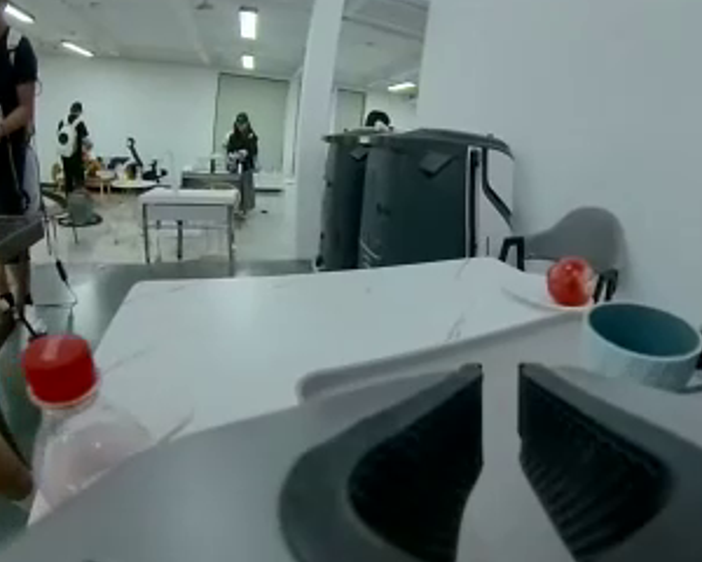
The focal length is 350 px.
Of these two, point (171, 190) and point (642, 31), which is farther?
point (171, 190)

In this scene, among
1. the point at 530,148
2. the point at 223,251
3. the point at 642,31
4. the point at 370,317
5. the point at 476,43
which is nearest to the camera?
the point at 370,317

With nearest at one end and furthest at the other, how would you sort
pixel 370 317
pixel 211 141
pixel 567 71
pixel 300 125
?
pixel 370 317, pixel 567 71, pixel 300 125, pixel 211 141

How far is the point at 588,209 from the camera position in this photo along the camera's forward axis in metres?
1.27

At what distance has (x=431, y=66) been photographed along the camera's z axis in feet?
8.25

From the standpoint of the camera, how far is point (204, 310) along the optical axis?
1.811 feet

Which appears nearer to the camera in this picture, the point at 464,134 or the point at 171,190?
the point at 464,134

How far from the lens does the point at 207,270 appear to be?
2974mm

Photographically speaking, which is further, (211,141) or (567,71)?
(211,141)

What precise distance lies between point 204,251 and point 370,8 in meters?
2.80

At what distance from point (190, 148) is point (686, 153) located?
6.42 m

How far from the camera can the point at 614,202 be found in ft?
3.87

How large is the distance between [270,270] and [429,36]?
7.727ft

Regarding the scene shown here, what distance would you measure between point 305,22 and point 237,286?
15.254ft

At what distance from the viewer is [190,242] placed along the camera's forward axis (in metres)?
3.30

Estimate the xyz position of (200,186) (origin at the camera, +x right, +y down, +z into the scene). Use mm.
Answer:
(-1954, -1102, 4597)

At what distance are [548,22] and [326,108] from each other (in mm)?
1821

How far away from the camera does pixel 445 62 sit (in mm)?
2302

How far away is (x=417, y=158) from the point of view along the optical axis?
1.37m

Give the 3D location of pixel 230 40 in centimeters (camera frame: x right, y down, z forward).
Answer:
(-209.9, -342.6, 486.4)

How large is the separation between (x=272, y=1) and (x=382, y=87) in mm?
2203

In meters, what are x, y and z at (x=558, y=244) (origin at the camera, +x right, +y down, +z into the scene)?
(0.884, -0.129, 1.359)

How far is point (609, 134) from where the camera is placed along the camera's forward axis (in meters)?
1.13
